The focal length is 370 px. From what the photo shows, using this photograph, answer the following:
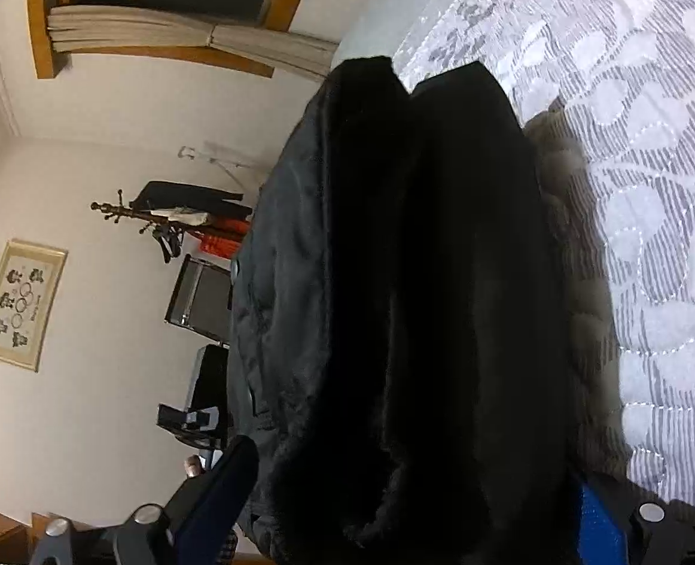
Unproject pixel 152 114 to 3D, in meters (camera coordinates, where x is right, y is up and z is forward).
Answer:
(-1.511, 1.319, 2.335)

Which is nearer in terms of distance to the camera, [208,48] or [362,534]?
[362,534]

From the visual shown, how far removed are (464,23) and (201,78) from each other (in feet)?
8.058

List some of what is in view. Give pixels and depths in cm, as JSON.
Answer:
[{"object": "black pants", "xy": [415, 345], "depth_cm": 9.0}]

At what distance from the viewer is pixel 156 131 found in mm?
2487

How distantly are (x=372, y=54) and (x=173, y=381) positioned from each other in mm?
2122

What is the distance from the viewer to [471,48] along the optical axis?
225 mm

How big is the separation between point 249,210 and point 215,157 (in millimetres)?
851

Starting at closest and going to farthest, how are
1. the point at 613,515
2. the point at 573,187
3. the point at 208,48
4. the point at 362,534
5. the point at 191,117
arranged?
1. the point at 613,515
2. the point at 362,534
3. the point at 573,187
4. the point at 208,48
5. the point at 191,117

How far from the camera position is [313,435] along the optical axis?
0.084 m

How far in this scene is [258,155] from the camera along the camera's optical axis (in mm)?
2757

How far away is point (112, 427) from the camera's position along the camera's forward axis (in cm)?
187.2

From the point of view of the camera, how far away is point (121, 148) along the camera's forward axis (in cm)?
249.1

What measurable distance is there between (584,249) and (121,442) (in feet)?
8.331

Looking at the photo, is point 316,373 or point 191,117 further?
point 191,117

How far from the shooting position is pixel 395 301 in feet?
0.291

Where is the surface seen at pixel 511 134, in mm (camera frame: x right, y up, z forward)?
(48, 47, 100)

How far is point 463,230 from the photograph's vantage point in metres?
0.094
